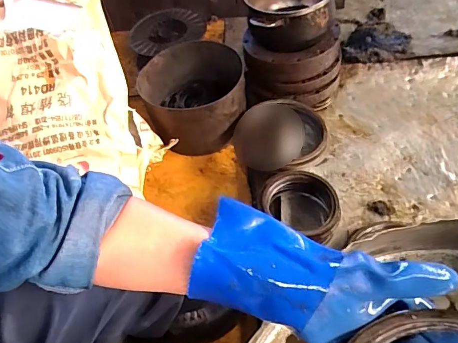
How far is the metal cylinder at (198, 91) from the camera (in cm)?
100.8
